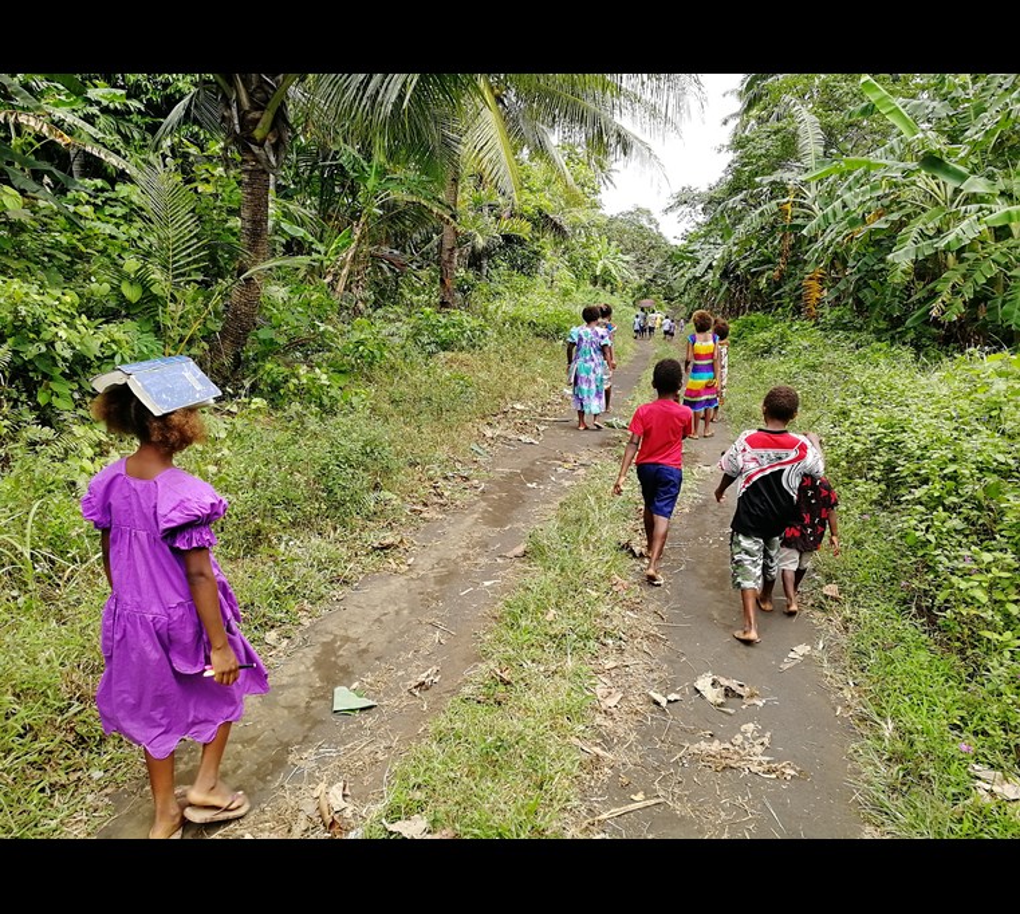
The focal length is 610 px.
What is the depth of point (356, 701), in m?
3.145
